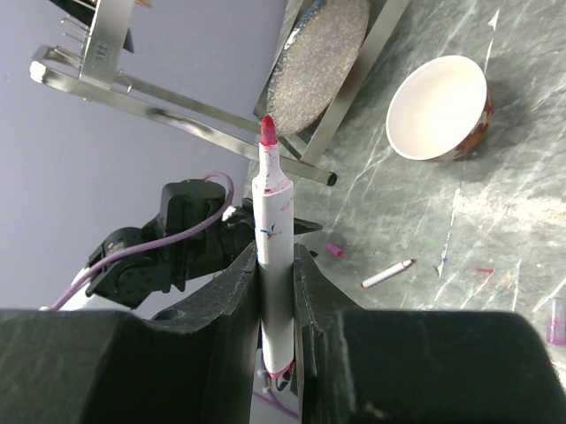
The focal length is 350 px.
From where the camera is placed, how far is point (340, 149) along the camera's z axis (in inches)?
22.34

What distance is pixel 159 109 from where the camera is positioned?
0.445 m

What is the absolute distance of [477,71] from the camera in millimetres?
343

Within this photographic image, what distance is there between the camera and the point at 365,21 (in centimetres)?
49.1

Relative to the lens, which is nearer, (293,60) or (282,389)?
(282,389)

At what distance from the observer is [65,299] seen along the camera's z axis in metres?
0.378

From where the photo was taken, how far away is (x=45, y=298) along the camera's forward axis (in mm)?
649

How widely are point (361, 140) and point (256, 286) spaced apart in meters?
0.458

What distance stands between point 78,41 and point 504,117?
685 mm

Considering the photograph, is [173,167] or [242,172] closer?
[173,167]

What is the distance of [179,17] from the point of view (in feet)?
2.303

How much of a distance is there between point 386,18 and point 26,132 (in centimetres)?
61.1

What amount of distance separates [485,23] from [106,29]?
0.426m

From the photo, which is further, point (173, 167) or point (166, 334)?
point (173, 167)

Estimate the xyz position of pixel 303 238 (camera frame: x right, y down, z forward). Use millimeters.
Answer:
(25, 49, 602)

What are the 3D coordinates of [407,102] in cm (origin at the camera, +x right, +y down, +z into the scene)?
(14.2, -12.9, 41.7)

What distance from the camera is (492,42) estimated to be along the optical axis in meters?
0.399
